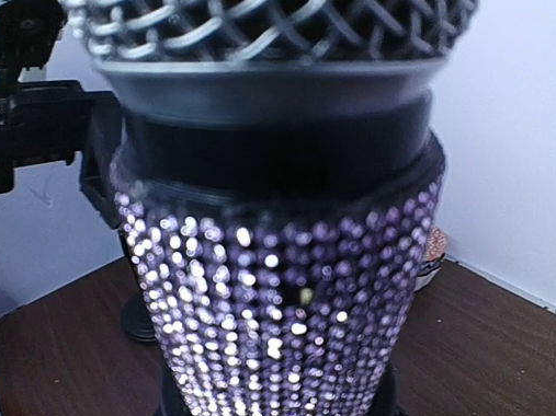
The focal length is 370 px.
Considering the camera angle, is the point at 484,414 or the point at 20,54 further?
the point at 484,414

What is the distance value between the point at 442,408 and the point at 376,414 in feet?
1.281

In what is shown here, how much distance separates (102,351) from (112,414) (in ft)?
0.364

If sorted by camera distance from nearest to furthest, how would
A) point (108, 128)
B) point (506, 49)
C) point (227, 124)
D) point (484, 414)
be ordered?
1. point (227, 124)
2. point (108, 128)
3. point (484, 414)
4. point (506, 49)

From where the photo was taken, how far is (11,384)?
39.8cm

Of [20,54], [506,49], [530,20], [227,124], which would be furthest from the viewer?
[506,49]

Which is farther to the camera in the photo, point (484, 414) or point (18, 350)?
point (18, 350)

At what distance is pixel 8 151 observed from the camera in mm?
184

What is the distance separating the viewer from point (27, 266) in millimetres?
579

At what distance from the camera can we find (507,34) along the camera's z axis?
408mm

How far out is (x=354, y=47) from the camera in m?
0.037

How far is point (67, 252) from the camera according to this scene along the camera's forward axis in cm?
62.4

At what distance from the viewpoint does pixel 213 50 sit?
0.121 ft

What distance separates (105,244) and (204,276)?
706mm

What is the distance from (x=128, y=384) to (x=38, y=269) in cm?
33.2

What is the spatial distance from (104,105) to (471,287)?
55.9cm

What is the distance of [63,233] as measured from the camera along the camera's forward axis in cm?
61.0

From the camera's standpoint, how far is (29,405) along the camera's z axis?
1.222 feet

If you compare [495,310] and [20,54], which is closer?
[20,54]

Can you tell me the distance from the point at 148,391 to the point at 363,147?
1.542ft

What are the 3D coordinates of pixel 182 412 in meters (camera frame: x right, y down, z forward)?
(-0.019, 0.041, 0.066)

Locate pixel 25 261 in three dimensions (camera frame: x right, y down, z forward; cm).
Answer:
(-46.6, 9.6, 57.4)

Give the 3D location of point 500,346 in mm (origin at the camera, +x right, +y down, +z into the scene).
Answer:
(308, 189, 425)
